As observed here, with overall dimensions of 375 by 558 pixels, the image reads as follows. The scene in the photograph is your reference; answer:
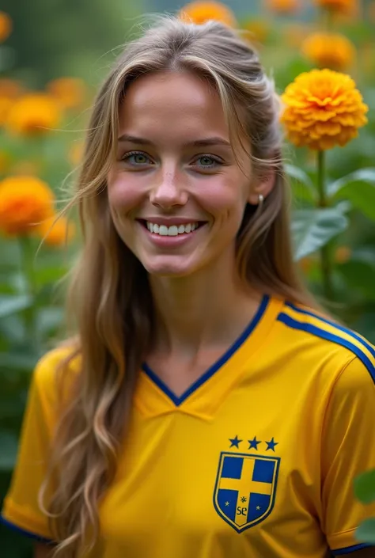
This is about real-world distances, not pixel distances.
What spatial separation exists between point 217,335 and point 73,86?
1.93m

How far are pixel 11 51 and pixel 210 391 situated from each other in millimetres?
5379

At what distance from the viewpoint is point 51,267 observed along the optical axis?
2.15m

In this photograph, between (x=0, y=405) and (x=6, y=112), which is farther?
(x=6, y=112)

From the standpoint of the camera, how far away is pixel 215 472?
1.40m

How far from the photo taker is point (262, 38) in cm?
257

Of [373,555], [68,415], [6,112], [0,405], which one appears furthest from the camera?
[6,112]

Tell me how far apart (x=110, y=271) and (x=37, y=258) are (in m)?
1.05

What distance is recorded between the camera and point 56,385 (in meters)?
1.64

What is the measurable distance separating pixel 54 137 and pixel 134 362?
1564mm

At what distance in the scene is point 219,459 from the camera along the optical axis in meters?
1.40

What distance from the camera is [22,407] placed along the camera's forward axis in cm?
193

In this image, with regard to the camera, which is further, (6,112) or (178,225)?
(6,112)

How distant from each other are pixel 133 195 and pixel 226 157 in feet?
0.52

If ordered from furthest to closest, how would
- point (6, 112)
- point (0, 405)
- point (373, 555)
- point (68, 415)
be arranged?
point (6, 112) → point (0, 405) → point (68, 415) → point (373, 555)

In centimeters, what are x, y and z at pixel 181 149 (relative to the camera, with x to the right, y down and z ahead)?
(-1, -20, 137)

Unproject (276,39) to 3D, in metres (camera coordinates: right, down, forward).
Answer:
(0.26, -0.71, 2.65)

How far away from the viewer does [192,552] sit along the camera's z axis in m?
1.37

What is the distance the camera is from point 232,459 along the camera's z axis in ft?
4.58

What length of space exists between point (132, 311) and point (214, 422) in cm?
32

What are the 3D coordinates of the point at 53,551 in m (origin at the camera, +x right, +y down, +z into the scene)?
(-0.25, 0.50, 1.64)

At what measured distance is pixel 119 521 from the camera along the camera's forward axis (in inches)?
56.3
